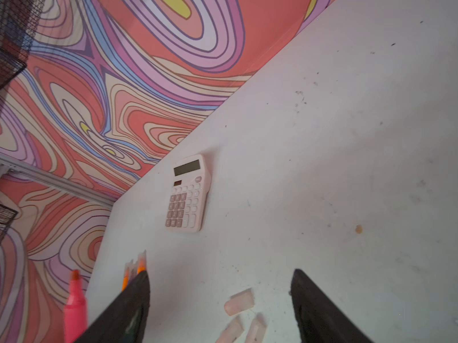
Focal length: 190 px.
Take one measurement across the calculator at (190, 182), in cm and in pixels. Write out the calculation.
Physical span ≈ 14.7 cm
Edge pixels: (183, 232), (194, 155)
Apparent span = √((194 − 183)² + (232 − 155)²) = 78 px
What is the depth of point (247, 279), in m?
0.250
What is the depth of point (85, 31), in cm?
42.8
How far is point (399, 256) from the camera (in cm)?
16.3
